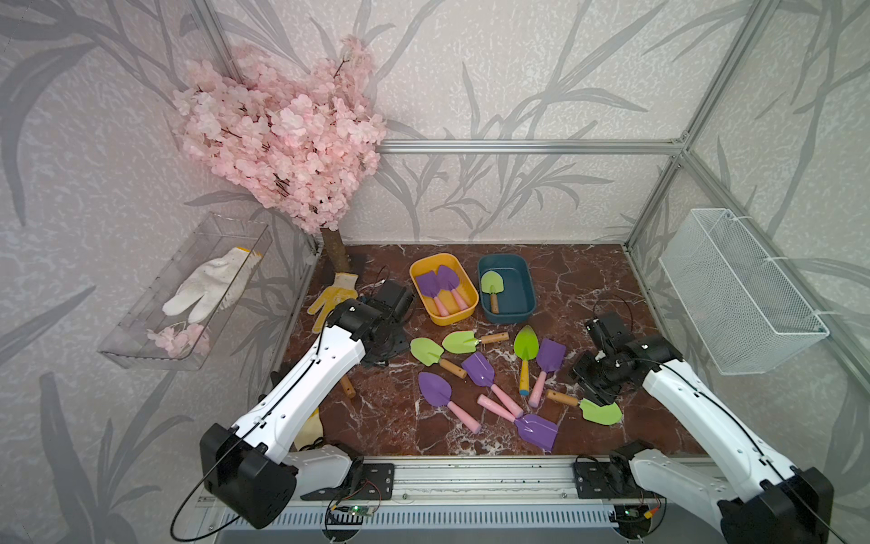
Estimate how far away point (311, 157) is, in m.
0.735
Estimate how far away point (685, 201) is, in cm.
99.3
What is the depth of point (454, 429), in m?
0.824
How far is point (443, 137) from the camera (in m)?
0.966
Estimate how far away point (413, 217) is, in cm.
119.1
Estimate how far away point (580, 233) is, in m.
1.249
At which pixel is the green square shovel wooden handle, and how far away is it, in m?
(491, 283), 1.108 m
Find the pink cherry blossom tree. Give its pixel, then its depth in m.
(302, 138), 0.672 m
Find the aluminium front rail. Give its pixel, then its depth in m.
(540, 483), 0.764 m
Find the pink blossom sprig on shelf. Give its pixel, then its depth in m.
(184, 342), 0.600 m
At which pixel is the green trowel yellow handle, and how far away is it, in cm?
(525, 344), 96.9 cm
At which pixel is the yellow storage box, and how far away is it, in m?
(448, 294), 1.081 m
